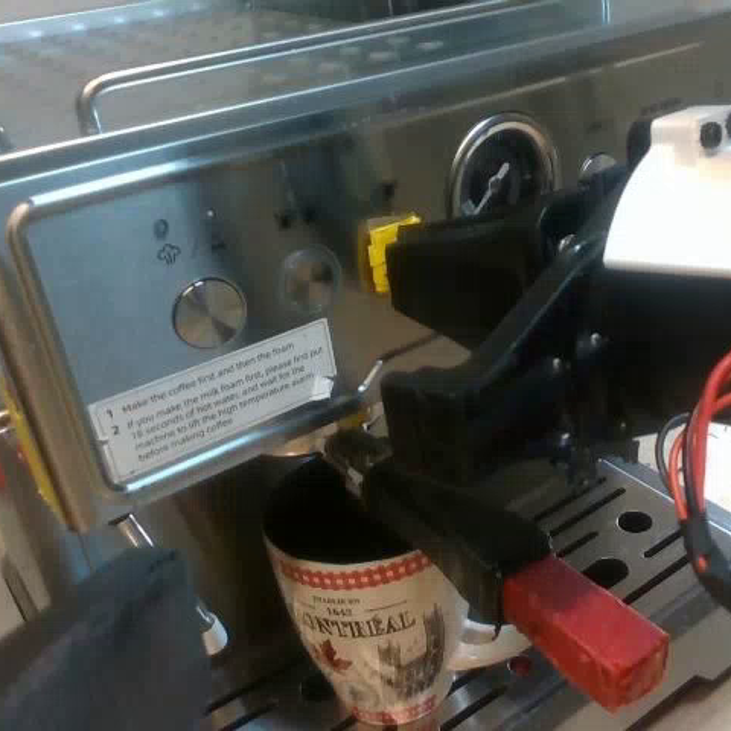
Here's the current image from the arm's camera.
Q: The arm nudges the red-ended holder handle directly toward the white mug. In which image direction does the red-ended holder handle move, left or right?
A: Left
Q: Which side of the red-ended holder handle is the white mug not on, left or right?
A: Right
